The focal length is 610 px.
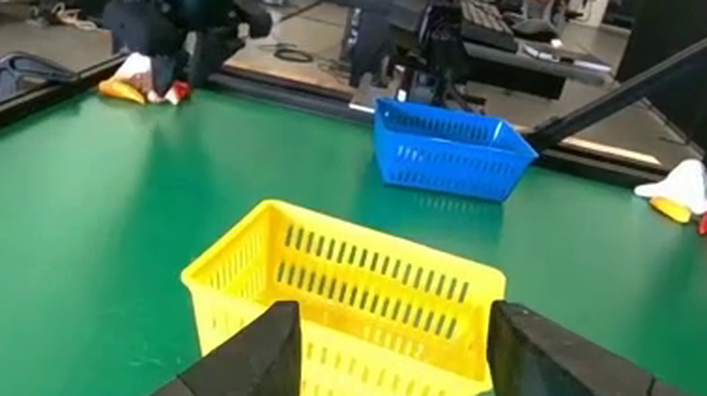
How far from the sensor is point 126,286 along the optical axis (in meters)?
0.379

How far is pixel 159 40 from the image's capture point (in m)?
0.560

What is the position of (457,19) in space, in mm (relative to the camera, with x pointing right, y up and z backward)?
(116, 200, -691)

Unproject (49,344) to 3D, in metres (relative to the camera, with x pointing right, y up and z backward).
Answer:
(-0.164, -0.079, -0.319)

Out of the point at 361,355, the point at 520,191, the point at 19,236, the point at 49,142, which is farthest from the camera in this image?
the point at 520,191

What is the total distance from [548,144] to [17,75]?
0.629 metres

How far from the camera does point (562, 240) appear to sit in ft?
1.911

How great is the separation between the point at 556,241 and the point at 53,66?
55.0 cm

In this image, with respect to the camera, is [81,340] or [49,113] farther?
[49,113]

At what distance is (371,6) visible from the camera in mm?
1191

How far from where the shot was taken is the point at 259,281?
37.0cm

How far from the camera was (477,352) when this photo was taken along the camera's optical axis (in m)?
0.352

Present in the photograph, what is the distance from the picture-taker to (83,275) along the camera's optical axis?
1.245 feet

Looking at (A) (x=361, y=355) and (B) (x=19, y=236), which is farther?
(B) (x=19, y=236)

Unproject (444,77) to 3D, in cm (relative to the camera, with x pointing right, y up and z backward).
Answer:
(10.5, 14.0, -71.3)

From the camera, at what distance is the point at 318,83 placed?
2.744ft

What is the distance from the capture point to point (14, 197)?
450 millimetres

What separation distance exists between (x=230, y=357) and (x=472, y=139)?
25.07 inches

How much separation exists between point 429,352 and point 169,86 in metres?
0.465

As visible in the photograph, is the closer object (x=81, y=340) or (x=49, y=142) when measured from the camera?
(x=81, y=340)

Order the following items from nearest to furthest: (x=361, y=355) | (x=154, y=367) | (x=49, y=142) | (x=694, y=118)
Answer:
(x=361, y=355) → (x=154, y=367) → (x=49, y=142) → (x=694, y=118)

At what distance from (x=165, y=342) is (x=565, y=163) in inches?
23.05

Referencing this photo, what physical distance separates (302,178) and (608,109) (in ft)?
1.413
